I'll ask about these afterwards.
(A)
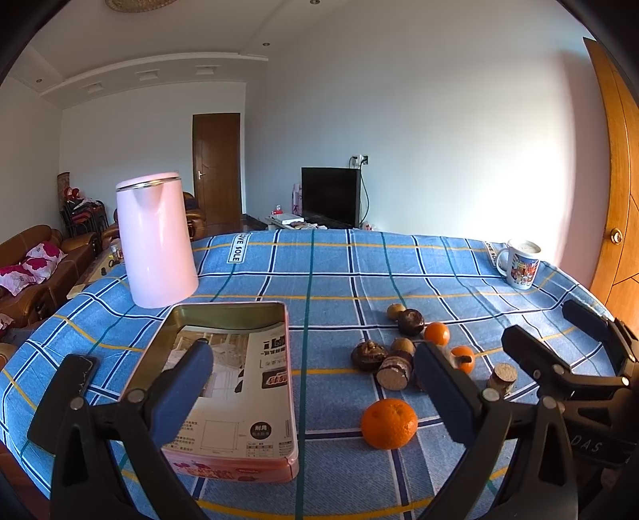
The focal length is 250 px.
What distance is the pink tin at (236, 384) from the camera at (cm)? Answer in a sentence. The distance from the camera to the pink tin at (236, 384) is 22.5 centimetres.
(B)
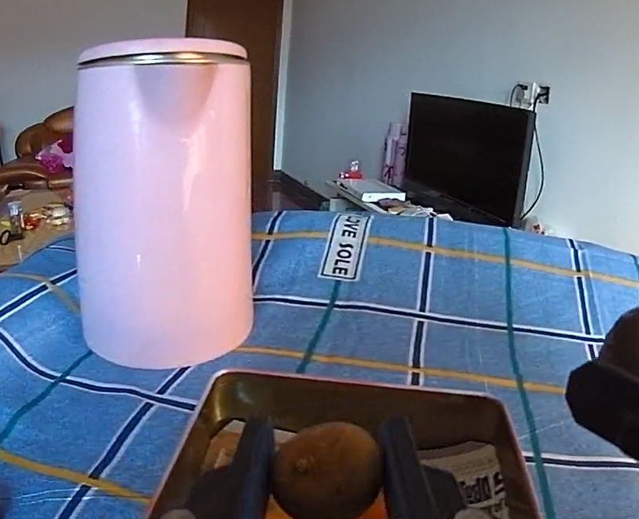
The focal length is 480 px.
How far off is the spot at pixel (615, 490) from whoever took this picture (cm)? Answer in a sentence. The spot at pixel (615, 490) sits 21.1 centimetres from the camera.
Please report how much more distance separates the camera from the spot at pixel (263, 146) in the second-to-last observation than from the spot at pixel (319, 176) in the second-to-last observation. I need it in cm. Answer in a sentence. The offset in depth of the spot at pixel (263, 146) in the second-to-last observation relative to the spot at pixel (319, 176) in the second-to-last observation is 125.5 centimetres.
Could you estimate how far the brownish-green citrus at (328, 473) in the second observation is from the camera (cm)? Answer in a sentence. The camera is separated from the brownish-green citrus at (328, 473) in the second observation by 9.6 centimetres.
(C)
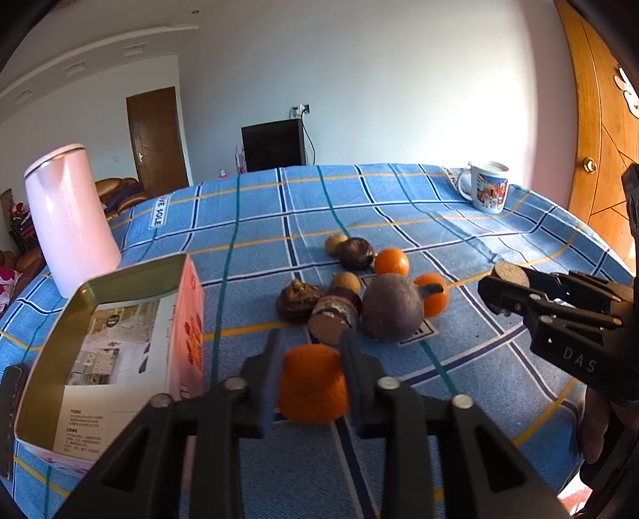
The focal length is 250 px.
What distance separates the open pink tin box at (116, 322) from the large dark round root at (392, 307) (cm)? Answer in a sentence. A string stretched from the open pink tin box at (116, 322) to the large dark round root at (392, 307) would measure 26.5 centimetres.
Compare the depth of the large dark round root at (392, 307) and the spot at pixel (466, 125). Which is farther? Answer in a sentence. Measured from the camera, the farther of the large dark round root at (392, 307) and the spot at pixel (466, 125) is the spot at pixel (466, 125).
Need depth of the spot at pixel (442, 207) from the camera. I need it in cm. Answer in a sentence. Relative to the camera, the spot at pixel (442, 207) sits at a depth of 42.9 centimetres.
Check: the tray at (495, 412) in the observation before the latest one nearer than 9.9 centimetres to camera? No
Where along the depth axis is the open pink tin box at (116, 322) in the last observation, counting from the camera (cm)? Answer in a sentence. From where the picture was taken, the open pink tin box at (116, 322) in the last observation is about 19.0 centimetres away.
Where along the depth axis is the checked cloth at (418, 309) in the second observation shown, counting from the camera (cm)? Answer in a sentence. The camera sees the checked cloth at (418, 309) in the second observation shown at a depth of 40.1 centimetres.
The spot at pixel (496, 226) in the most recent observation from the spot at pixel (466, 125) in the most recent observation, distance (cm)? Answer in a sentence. In the real scene, the spot at pixel (496, 226) in the most recent observation and the spot at pixel (466, 125) in the most recent observation are separated by 94.6 centimetres, point to point.
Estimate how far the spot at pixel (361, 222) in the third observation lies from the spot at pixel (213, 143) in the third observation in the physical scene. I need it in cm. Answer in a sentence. The direct distance between the spot at pixel (213, 143) in the third observation and the spot at pixel (361, 222) in the third observation works out to 319.0 centimetres.
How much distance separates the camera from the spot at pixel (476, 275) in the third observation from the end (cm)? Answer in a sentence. The spot at pixel (476, 275) in the third observation from the end is at a depth of 46.9 centimetres.
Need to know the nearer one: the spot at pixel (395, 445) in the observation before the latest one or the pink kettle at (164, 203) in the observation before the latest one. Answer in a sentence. Of the spot at pixel (395, 445) in the observation before the latest one and the pink kettle at (164, 203) in the observation before the latest one, the one in front from the camera's view is the spot at pixel (395, 445) in the observation before the latest one.
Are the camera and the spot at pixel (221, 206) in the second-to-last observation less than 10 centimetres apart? No
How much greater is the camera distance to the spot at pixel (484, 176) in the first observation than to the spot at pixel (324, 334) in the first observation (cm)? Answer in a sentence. The spot at pixel (484, 176) in the first observation is farther from the camera than the spot at pixel (324, 334) in the first observation by 69.9 centimetres.
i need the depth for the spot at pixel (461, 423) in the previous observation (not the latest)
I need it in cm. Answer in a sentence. The depth of the spot at pixel (461, 423) in the previous observation (not the latest) is 23.3 centimetres.
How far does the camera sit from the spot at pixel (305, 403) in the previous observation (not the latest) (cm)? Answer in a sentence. The spot at pixel (305, 403) in the previous observation (not the latest) is at a depth of 24.1 centimetres.
